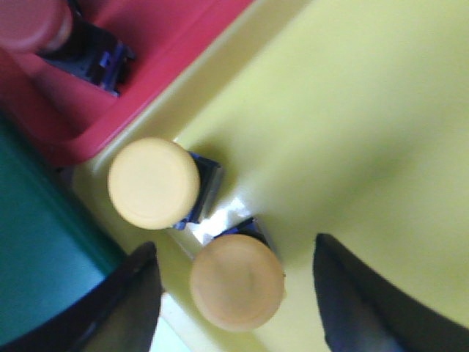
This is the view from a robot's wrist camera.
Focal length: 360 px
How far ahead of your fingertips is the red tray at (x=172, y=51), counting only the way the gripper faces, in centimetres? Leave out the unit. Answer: 10.5
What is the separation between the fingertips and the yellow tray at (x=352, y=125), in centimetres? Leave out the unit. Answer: 12.6
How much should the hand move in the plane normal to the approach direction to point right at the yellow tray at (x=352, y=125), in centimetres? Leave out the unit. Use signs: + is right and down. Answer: [6.7, -2.1]
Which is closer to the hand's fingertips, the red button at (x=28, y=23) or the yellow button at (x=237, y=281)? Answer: yellow button
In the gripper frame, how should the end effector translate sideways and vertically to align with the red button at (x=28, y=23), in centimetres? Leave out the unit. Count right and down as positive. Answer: [-8.8, -7.4]
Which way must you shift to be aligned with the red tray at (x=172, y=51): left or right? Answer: left
